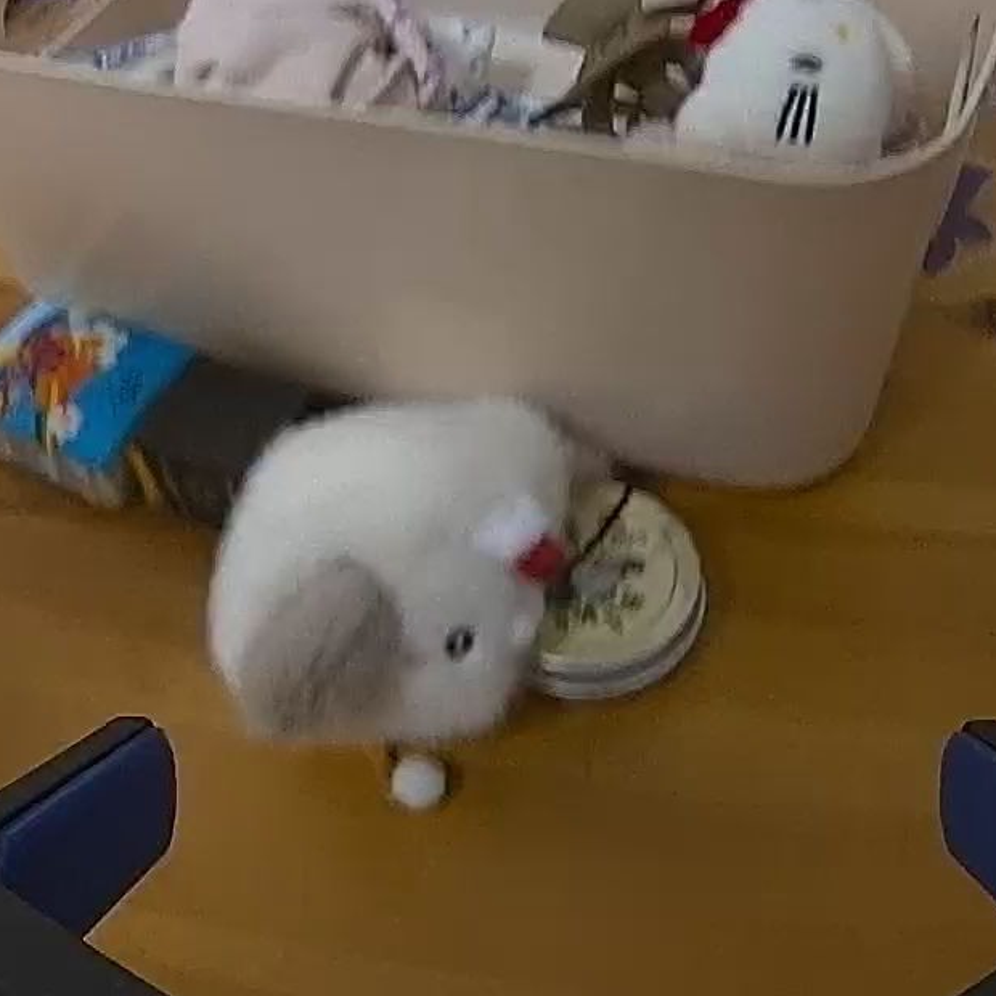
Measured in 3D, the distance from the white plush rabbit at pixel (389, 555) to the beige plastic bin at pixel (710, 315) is 83 mm.
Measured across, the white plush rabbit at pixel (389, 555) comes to 72 mm.
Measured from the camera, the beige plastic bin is 250 mm away.
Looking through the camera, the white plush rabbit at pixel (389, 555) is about 234 mm away.
